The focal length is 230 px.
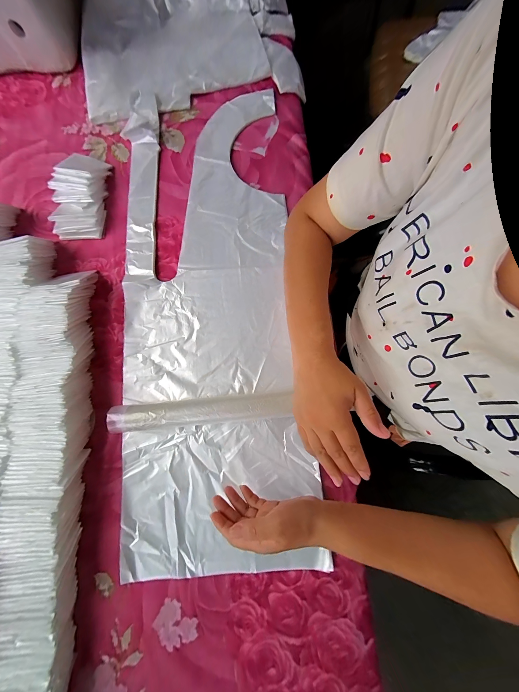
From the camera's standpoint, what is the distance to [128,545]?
1.123 feet

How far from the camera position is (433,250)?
205 millimetres

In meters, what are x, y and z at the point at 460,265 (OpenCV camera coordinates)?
(0.169, -0.067, 0.193)

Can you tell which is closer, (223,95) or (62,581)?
(62,581)

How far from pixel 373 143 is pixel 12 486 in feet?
2.022

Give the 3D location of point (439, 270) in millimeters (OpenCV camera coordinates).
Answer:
(161, -68, 206)

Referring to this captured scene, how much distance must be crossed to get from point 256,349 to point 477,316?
0.914ft

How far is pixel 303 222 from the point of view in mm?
294

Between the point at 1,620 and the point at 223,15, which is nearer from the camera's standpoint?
the point at 1,620

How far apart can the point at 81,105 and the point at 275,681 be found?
1.062 metres

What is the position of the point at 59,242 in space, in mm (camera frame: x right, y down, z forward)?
(-387, -200, 445)

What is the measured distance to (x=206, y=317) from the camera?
40.8cm

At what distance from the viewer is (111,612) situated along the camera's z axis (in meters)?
0.332

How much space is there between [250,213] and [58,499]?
55.3 centimetres

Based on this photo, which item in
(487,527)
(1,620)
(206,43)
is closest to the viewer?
(487,527)

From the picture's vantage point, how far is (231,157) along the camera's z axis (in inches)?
18.66

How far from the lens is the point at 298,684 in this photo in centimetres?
30.6

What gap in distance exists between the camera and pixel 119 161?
474mm

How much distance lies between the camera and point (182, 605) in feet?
1.092

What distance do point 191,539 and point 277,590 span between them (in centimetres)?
14.2

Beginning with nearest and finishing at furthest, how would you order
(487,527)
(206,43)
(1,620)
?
(487,527) < (1,620) < (206,43)

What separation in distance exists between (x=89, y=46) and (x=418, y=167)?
763 mm

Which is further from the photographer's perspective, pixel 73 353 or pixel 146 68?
pixel 146 68
